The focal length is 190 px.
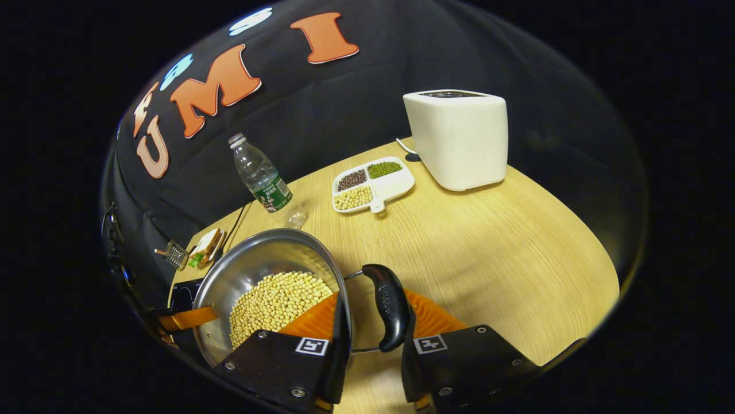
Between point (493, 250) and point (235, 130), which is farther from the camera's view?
point (235, 130)

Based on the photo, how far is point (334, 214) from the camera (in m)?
0.342

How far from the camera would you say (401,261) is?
0.753ft

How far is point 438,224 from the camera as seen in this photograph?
0.250 meters

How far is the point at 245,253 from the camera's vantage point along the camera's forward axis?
0.721ft

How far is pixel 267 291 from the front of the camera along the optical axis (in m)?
0.217

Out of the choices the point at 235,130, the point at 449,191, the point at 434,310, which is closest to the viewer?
the point at 434,310

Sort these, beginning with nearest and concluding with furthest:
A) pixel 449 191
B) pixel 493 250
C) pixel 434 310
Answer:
pixel 434 310, pixel 493 250, pixel 449 191

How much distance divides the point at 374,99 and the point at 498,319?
63.4 centimetres

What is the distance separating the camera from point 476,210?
24.4cm

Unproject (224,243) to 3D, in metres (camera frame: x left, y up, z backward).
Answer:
(0.379, -0.057, -0.404)

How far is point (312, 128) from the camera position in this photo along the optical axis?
492mm

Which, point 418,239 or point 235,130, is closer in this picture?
point 418,239

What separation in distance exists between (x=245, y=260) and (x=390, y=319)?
220 millimetres

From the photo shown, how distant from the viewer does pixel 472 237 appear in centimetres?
21.6

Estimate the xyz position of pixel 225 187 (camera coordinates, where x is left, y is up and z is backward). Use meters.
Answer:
(0.529, 0.160, -0.565)

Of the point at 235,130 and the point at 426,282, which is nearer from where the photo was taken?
the point at 426,282

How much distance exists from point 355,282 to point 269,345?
0.530ft

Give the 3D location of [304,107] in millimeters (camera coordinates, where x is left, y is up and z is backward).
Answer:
(177, 390, -438)

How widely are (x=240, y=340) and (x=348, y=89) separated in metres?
0.684

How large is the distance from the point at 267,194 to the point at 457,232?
0.293m

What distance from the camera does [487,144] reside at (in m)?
0.210

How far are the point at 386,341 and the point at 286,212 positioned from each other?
286 millimetres
